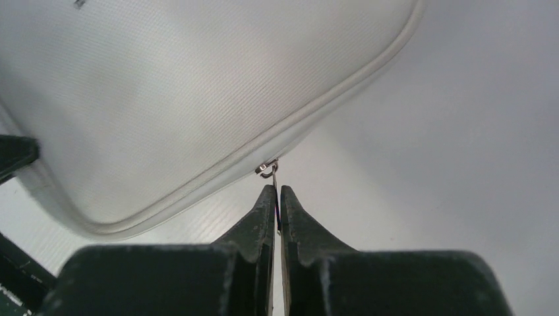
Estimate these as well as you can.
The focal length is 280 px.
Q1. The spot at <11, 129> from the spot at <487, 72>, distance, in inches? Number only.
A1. 12.1

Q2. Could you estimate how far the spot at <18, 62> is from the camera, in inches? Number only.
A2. 5.5

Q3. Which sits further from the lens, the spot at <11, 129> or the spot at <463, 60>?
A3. spot at <463, 60>

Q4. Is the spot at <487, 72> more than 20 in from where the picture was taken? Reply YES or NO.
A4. NO

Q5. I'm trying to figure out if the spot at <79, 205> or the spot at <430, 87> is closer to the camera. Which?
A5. spot at <79, 205>

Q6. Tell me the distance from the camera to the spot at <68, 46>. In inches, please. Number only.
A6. 5.3

